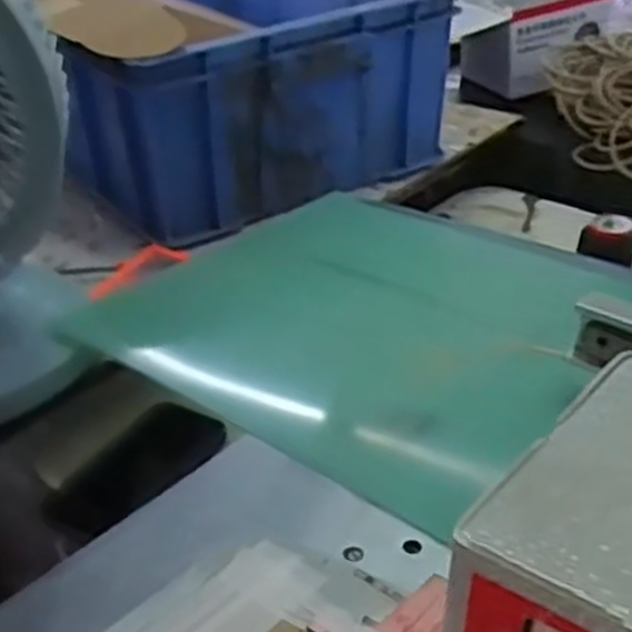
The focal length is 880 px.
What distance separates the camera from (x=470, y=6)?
1230mm

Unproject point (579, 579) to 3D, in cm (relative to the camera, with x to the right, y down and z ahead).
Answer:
(3.0, 3.0, 10.0)

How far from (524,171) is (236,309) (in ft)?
1.744

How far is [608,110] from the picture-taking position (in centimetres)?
101.8

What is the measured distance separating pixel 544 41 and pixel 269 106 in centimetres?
47.4

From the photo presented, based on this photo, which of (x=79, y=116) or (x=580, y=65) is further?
(x=580, y=65)

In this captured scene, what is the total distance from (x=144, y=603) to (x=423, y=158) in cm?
65.8

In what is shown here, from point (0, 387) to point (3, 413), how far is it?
22 millimetres

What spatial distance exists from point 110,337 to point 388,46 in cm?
38.1

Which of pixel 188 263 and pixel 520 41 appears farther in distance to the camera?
pixel 520 41

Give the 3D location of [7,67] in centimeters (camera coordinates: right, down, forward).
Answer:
(-16.7, -13.1, 49.8)

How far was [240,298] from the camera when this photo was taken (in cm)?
66.2

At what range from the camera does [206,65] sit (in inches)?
30.19

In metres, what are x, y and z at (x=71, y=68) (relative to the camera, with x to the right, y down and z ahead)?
(-0.215, -0.212, 0.810)

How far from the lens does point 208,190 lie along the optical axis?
0.826m

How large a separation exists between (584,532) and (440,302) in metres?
0.566

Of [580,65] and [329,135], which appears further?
[580,65]

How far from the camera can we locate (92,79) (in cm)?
80.4

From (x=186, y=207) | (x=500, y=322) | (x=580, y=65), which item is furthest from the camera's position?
(x=580, y=65)

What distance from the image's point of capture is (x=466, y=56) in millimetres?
1255

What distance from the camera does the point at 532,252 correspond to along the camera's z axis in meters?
0.723

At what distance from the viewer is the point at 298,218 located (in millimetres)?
796

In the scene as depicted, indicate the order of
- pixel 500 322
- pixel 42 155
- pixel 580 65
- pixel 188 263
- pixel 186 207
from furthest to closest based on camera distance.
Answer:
pixel 580 65, pixel 186 207, pixel 188 263, pixel 500 322, pixel 42 155
